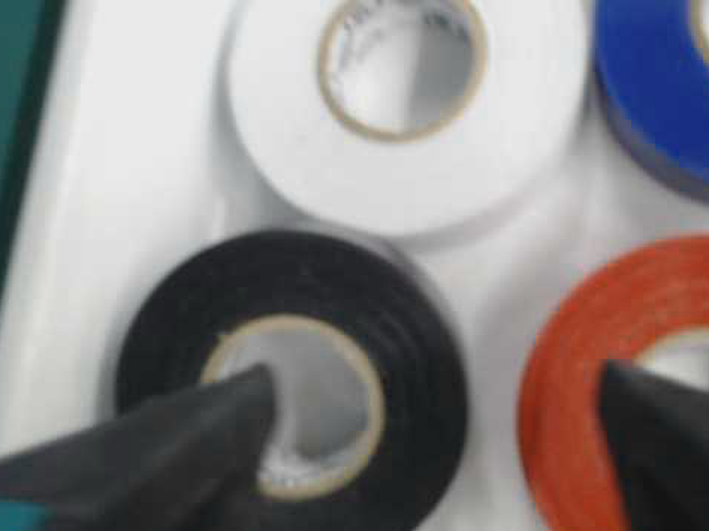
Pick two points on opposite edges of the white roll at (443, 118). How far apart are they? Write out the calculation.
Physical size ≈ 7.1 cm
Opposite edges: (235, 118), (578, 118)
Size in pixels = 578 - 235 = 343 px
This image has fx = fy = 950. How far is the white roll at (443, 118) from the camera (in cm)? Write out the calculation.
Depth = focal length × physical size / size in pixels = 950 × 7.1 / 343 = 19.7 cm
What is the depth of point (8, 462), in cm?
11.2
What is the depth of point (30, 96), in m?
0.242
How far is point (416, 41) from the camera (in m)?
0.214
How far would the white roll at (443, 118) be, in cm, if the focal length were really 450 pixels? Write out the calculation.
Depth = focal length × physical size / size in pixels = 450 × 7.1 / 343 = 9.3 cm
